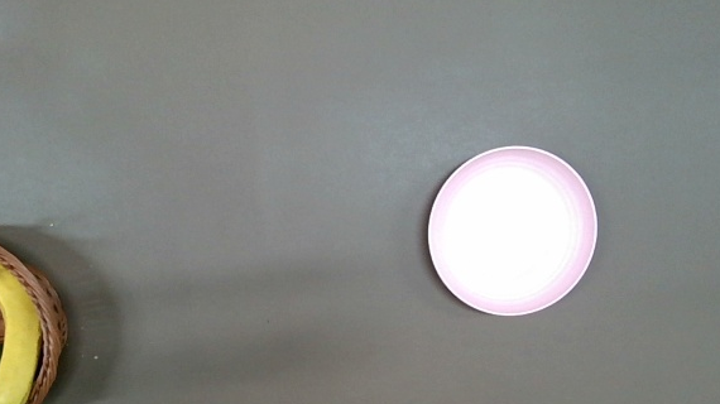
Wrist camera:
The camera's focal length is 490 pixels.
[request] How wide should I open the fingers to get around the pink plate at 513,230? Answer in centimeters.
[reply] 20.2 cm
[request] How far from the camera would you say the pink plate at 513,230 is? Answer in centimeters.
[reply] 58.7 cm
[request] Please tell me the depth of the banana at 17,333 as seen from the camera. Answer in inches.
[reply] 21.1 in
